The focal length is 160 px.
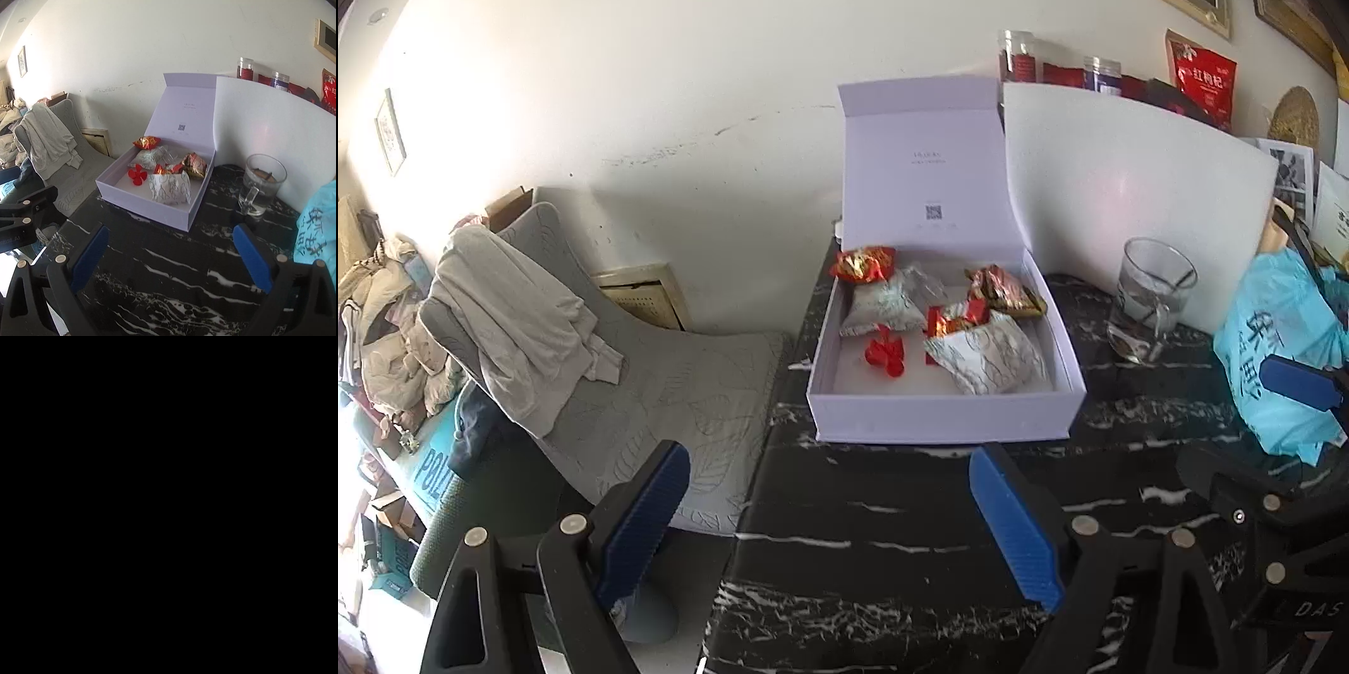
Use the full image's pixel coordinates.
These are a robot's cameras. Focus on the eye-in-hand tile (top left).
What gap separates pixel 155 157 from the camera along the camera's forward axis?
42.5 cm

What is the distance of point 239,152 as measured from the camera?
40.9cm

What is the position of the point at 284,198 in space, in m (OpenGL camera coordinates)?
(0.294, -0.070, -0.315)

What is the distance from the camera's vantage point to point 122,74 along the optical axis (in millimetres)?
691

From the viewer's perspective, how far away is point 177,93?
507mm

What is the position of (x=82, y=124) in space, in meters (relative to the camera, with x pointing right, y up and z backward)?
(-0.651, 0.335, -1.050)

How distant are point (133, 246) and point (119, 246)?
0.03 meters

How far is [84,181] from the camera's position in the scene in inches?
32.96

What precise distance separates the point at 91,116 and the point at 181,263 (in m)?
1.04

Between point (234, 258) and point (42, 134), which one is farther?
point (42, 134)

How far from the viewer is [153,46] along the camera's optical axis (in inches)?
21.55

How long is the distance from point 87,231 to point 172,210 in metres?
0.20

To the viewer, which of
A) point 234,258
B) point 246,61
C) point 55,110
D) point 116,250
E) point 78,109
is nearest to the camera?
point 234,258

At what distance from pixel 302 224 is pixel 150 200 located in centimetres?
28.7

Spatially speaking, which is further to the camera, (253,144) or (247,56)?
(247,56)

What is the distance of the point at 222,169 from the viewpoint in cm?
43.5

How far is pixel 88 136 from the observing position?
41.34 inches

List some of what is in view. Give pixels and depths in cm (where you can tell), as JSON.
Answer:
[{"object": "red flower", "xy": [137, 175], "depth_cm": 39.3}, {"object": "glass mug", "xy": [261, 185]}]
